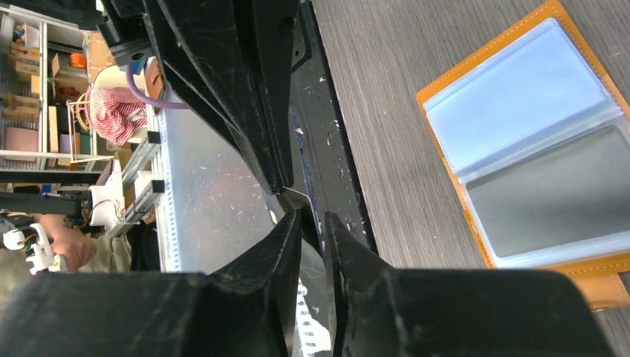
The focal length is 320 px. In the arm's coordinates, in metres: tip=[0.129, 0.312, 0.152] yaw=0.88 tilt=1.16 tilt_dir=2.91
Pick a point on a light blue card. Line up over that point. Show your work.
Light blue card: pixel (512, 93)
Where the gripper would land: (444, 212)
Offset right in the image ≈ 0.053 m
Offset up in the image ≈ 0.077 m
Image right, in the arm's axes = (cos(yaw), sin(yaw)) = (cos(0.88), sin(0.88)) = (0.637, 0.771)
Image up, in the arm's axes = (-sin(yaw), cos(yaw)) = (-0.771, 0.637)
Move = offset right × image right + offset up × image up = 0.053 × (0.637, 0.771) + 0.077 × (-0.771, 0.637) = (-0.026, 0.090) m
Target = tip + move = (0.129, 0.312) + (-0.026, 0.090) = (0.103, 0.402) m
Length of the move = √((-0.026)² + 0.090²) = 0.094 m
Lined up before moving (within 0.02 m)? 0.094 ≥ 0.02, so no
